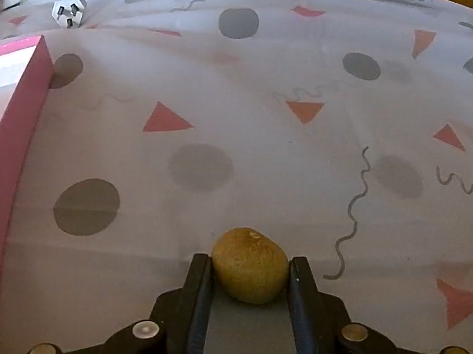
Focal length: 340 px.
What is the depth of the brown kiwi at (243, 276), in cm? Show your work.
Real size ≈ 2.4 cm
Edges: (231, 298), (267, 237)
Size in pixels = sqrt((267 - 231)^2 + (298 - 237)^2) = 71 px
Depth = focal length * real size / size in pixels = 340 * 2.4 / 71 = 11.5 cm
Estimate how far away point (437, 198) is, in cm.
16.0
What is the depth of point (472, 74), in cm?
26.3
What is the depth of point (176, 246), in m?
0.128
